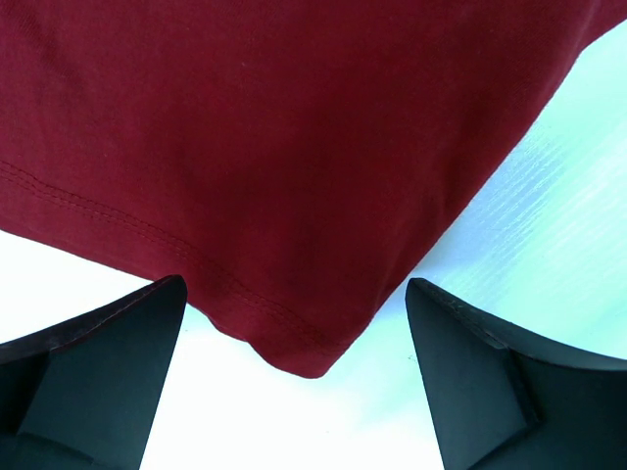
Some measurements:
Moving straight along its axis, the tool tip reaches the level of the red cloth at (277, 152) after 0.9 inches.
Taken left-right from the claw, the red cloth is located 0.2 inches to the left.
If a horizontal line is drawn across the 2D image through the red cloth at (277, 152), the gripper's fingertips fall below it.
